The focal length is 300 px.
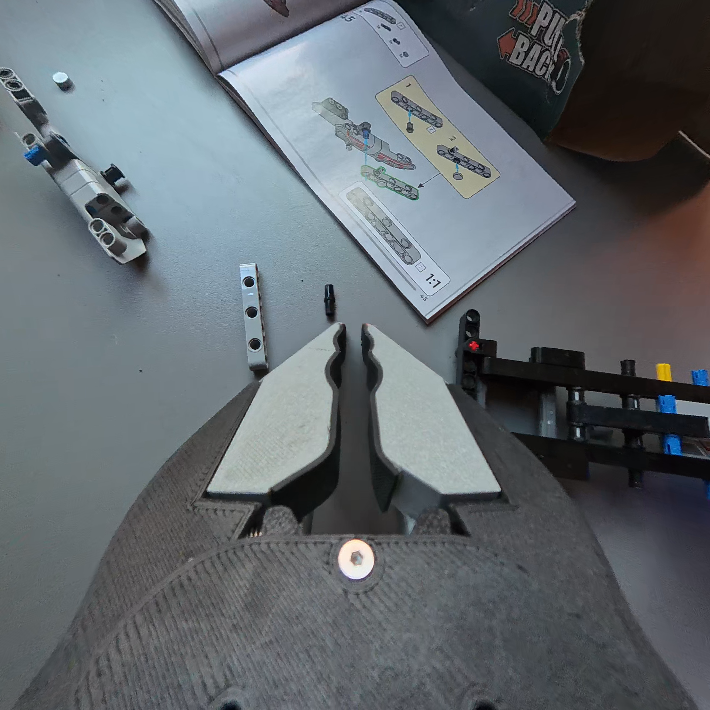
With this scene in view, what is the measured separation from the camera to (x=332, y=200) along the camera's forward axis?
169mm

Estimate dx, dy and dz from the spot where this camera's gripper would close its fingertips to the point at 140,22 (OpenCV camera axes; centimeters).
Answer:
(-13.3, -19.3, 3.3)

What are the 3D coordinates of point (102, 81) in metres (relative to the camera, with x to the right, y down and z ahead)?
(-0.147, -0.160, 0.174)

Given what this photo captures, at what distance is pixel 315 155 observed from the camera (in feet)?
0.57

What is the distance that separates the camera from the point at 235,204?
0.17 meters

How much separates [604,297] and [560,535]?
6.62 inches

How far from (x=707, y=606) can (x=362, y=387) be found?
19.0 centimetres

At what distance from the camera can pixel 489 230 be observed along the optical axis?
0.17m

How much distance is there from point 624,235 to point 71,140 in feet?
1.06

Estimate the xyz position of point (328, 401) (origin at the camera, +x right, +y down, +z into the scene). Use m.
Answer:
(-0.008, 0.014, 0.088)

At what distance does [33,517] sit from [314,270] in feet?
0.54

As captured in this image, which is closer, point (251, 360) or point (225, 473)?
point (225, 473)

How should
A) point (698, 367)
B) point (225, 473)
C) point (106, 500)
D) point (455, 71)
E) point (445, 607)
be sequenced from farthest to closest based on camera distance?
point (455, 71), point (698, 367), point (106, 500), point (225, 473), point (445, 607)

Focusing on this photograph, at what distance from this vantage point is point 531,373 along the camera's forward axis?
0.13 m

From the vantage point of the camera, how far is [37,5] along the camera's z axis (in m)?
0.18

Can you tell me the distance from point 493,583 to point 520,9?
25.7 cm

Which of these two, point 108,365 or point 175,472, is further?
point 108,365

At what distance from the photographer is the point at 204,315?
5.92 inches

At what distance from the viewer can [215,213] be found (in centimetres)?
16.3

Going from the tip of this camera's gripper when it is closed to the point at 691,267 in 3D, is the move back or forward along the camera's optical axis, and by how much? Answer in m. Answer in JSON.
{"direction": "forward", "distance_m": 0.027}

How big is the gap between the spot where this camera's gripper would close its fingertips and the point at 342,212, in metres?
0.07

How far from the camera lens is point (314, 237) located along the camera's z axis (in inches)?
6.49

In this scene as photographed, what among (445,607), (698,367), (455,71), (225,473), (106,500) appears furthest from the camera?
(455,71)

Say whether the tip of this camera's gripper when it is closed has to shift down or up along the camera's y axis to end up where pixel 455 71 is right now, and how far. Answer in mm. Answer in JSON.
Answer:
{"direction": "up", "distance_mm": 176}

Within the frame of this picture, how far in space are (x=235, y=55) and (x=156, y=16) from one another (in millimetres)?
63

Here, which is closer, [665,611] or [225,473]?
[225,473]

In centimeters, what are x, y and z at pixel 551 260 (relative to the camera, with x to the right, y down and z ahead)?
(11.4, -5.5, 17.4)
